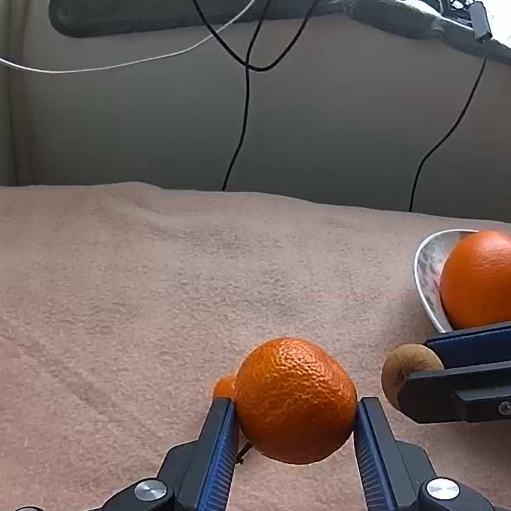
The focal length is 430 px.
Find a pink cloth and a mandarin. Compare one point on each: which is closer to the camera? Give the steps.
Pink cloth: at (62, 338), depth ≈ 19.8 cm
Mandarin: at (296, 408), depth ≈ 10.5 cm
Comparison: 10.5 < 19.8
Answer: mandarin
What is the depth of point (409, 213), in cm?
38.7
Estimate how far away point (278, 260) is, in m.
0.281
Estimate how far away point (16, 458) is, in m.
0.143
